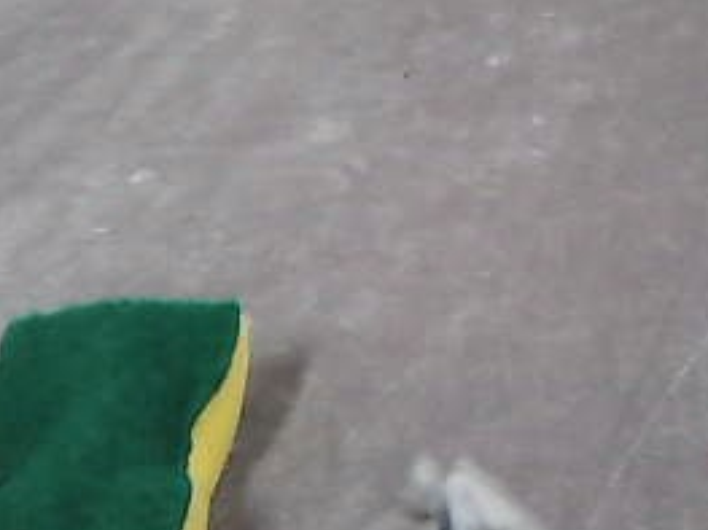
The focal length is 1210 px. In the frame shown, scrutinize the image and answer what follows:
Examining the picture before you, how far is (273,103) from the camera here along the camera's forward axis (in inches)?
20.68

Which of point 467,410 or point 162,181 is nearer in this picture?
point 467,410

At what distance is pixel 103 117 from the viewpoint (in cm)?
54.5

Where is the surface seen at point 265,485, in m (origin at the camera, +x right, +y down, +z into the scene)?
(-0.023, 0.058, 0.322)

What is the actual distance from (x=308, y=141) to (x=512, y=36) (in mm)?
118

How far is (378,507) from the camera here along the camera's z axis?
307mm

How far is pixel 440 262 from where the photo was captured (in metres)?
0.398

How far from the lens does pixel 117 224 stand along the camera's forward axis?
0.459 metres

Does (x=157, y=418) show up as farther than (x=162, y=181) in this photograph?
No

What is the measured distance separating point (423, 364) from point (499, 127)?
5.86 inches

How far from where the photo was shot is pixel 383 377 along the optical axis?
1.154ft

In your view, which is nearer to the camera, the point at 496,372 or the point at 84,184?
the point at 496,372

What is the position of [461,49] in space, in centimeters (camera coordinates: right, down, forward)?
(4.8, -9.6, 53.9)

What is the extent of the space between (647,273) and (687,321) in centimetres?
2.8

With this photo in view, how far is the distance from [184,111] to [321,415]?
232 millimetres

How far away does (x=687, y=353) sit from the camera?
0.334 metres

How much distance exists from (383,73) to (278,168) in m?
0.086

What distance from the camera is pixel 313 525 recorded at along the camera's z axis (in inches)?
12.04

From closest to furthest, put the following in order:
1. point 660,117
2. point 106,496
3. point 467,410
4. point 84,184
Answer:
1. point 106,496
2. point 467,410
3. point 660,117
4. point 84,184

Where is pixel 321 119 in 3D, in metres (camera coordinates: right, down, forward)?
(-0.013, -0.060, 0.504)

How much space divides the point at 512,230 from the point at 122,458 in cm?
16.6

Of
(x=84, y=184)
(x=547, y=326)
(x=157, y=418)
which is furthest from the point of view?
(x=84, y=184)

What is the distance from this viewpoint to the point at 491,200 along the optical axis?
1.390 ft
